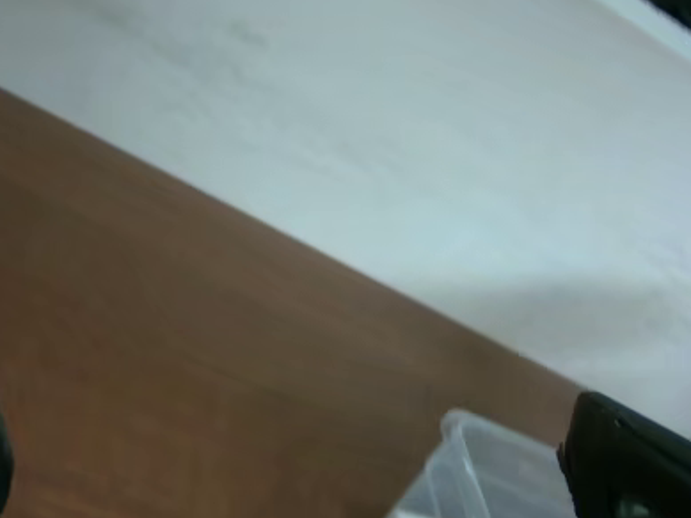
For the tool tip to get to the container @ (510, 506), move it 13.8 centimetres right, 24.7 centimetres down and 17.5 centimetres forward.
